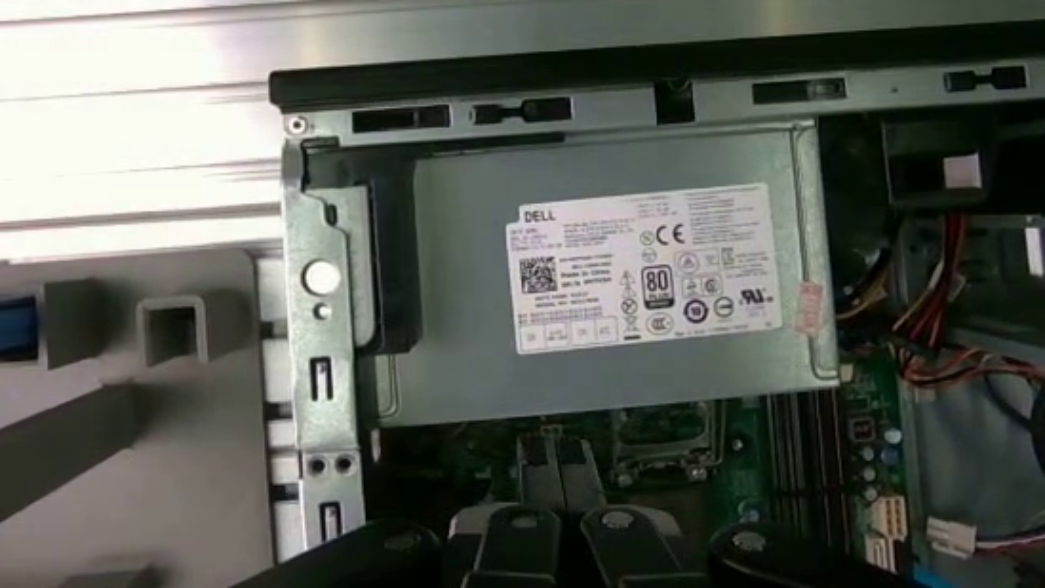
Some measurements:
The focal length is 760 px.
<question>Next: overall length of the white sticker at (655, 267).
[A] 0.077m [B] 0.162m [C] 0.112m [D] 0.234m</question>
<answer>A</answer>
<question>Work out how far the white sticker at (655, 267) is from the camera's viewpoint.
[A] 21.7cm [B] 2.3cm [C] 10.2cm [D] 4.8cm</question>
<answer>A</answer>
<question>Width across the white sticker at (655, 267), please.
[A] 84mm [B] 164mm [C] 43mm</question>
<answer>C</answer>
